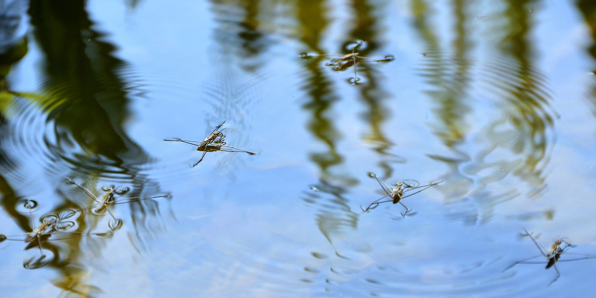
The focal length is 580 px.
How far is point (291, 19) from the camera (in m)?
0.164
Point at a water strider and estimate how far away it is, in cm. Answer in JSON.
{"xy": [111, 199], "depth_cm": 11.8}
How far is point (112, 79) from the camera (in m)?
0.145
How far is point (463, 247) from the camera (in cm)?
11.2
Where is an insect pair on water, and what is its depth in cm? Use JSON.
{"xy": [211, 143], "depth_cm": 12.8}
